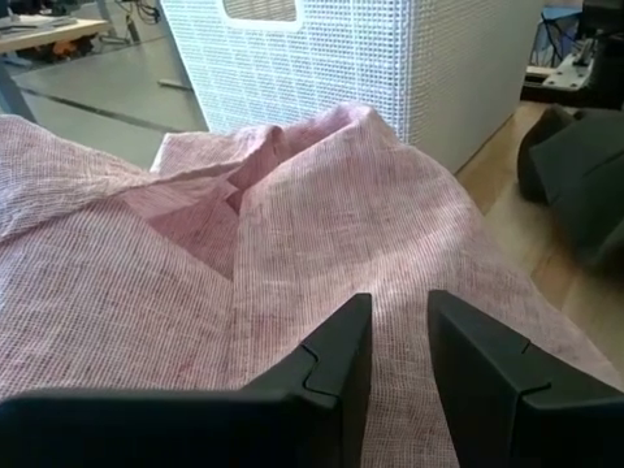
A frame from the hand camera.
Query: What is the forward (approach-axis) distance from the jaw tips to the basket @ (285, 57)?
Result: That'd be 28.6 cm.
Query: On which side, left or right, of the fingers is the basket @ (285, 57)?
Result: Pretty sure it's left.
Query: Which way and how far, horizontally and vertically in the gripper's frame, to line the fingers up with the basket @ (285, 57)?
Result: It's 7.1 cm left and 7.7 cm up.
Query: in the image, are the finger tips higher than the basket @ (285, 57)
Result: No.
